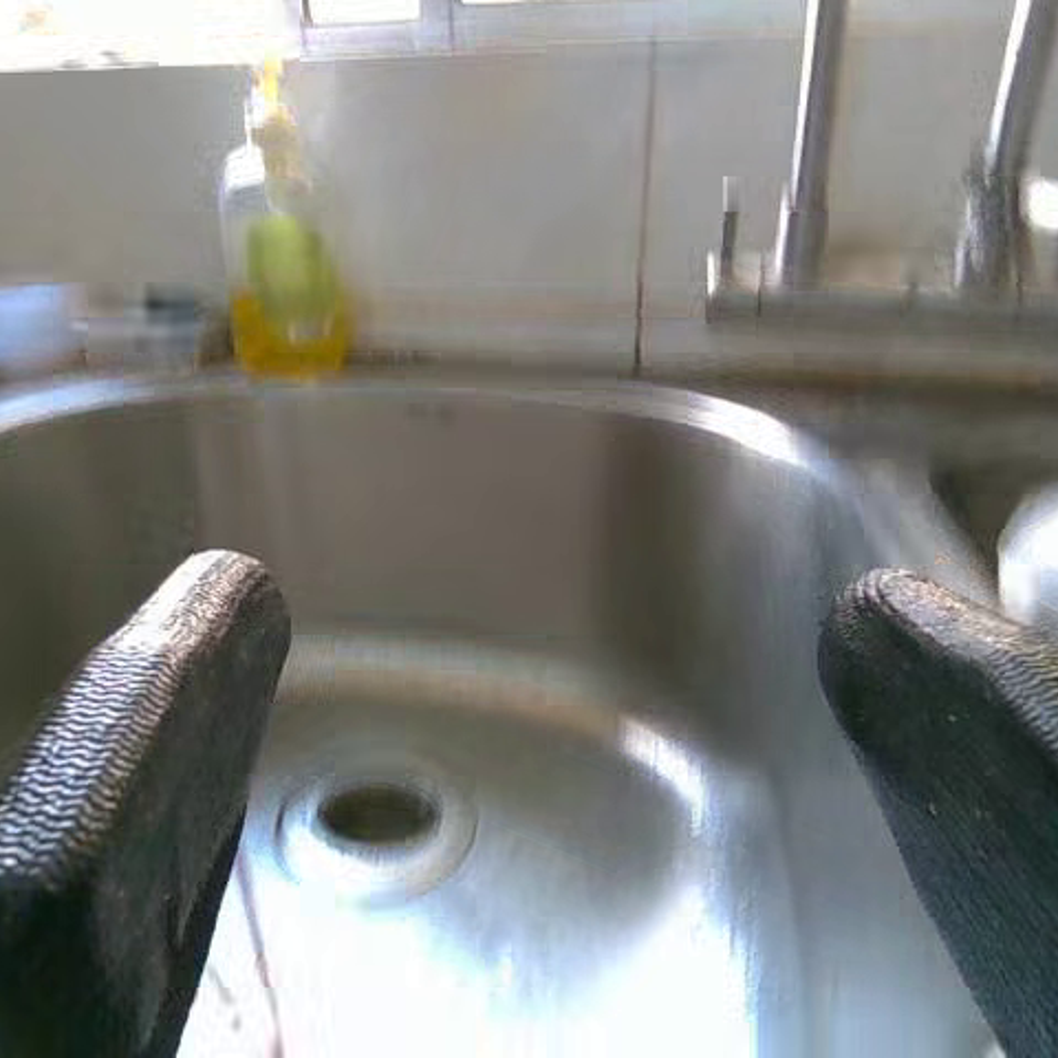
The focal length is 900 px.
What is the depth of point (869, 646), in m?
0.091
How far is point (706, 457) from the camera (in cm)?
45.5
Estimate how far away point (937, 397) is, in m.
0.470
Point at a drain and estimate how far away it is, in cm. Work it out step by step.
Pixel: (371, 836)
Endpoints: (278, 833), (472, 833)
Apparent size = 472 - 278 = 194 px
True size ≈ 9.9 cm
Depth = focal length * true size / apparent size = 900 * 9.9 / 194 = 45.9 cm
